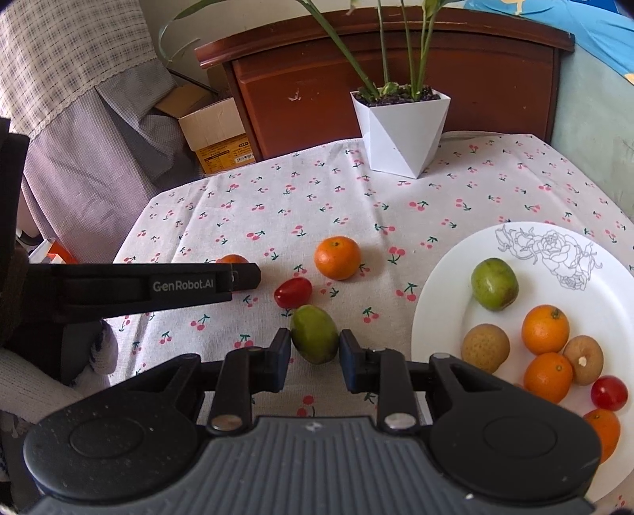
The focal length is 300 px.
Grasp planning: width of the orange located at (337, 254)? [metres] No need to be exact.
around 0.03 m
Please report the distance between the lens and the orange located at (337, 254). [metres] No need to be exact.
around 0.20 m
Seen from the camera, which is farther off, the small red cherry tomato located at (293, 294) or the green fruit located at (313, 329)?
the small red cherry tomato
